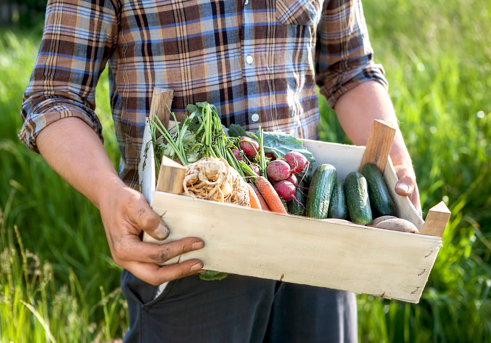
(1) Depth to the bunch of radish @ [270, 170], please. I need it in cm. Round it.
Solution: 118 centimeters
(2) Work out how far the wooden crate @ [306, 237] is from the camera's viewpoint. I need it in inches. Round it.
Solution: 41 inches
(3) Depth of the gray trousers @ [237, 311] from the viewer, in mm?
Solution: 1218 millimeters
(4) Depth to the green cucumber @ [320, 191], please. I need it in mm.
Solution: 1152 millimeters
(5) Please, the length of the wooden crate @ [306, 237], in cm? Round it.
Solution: 45 centimeters
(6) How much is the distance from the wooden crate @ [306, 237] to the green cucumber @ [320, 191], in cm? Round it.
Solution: 13 centimeters
